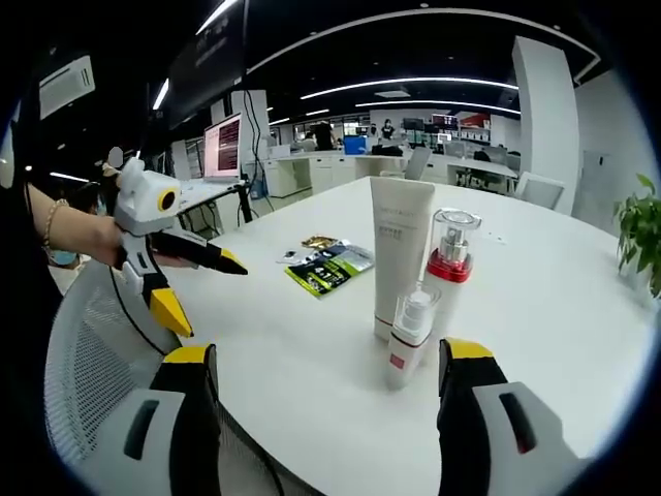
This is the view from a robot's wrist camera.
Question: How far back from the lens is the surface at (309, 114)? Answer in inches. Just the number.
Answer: 203.7

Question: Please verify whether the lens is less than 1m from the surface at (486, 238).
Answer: yep

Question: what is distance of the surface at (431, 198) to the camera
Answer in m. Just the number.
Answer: 0.159

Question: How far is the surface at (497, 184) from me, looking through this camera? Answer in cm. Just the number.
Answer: 238.7

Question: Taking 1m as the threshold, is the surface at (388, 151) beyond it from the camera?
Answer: yep

